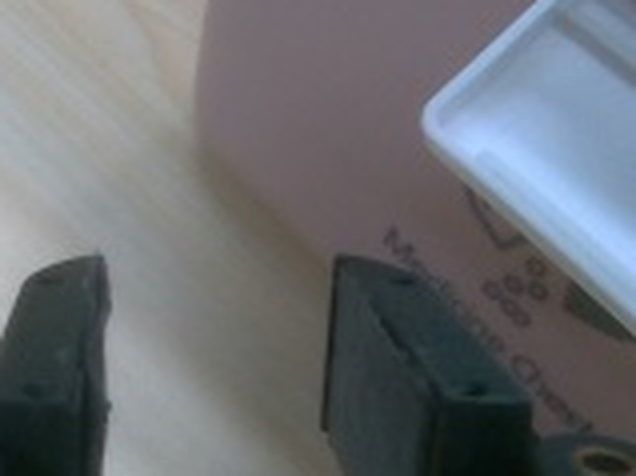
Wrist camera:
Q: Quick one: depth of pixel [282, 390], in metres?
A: about 0.207 metres
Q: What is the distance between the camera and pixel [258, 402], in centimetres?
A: about 20.4 centimetres
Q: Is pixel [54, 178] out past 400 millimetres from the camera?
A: no
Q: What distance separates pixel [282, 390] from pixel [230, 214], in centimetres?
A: about 5.0 centimetres
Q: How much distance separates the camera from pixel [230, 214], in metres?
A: about 0.230 metres
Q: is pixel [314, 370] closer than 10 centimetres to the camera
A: no
